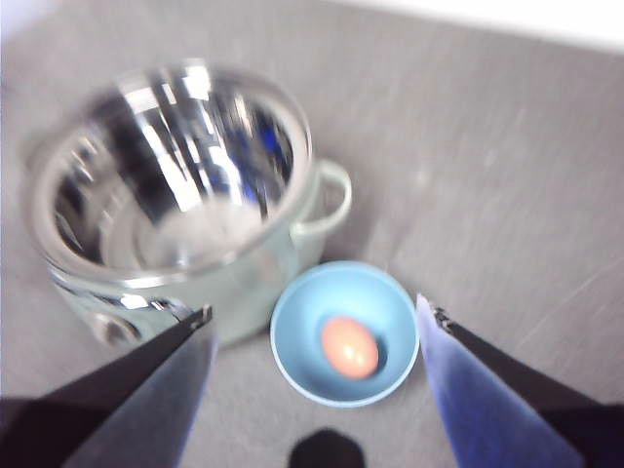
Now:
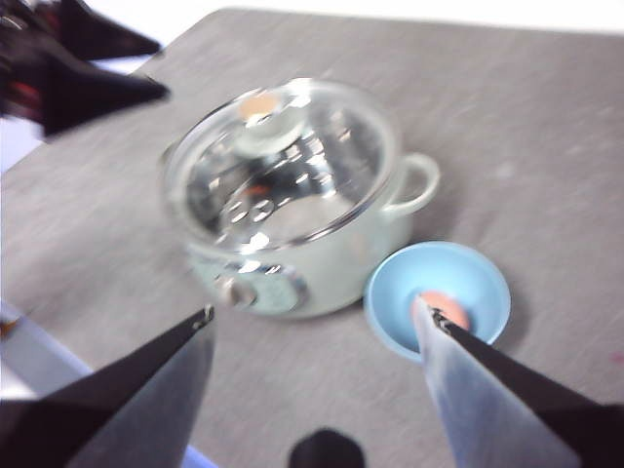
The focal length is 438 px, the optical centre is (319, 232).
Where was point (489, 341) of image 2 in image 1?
[400, 380]
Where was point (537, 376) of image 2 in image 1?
on the gripper
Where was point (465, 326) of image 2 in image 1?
[377, 355]
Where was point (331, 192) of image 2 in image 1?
[235, 197]
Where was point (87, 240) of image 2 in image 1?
out of view
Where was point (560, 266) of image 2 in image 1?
[471, 285]
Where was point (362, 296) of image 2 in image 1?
[268, 324]
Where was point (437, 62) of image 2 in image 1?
[356, 49]
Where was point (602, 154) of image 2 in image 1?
[515, 164]
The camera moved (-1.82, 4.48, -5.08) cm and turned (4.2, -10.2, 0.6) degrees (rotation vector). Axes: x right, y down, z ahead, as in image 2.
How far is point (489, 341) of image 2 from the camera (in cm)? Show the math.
In image 1: (400, 380)
Lens distortion: small
Without the rotation = (400, 380) rotated by (-4.2, 10.2, -0.6) degrees = (490, 424)
Shift in y = 424 − 341 = 83 px
Pixels from centre = 424 − 232 = 192 px
Depth = (focal length × move down − pixels from centre × move ahead) ÷ shift = (438 × 4.48 − 192 × (-5.08)) ÷ 83 = (1962.24 − (-975.36)) ÷ 83 = 2937.6 ÷ 83 = 35.4 cm
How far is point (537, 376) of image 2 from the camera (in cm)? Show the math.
In image 1: it moves with the camera, so can't triangulate
Estimated depth ≈ 9.1 cm
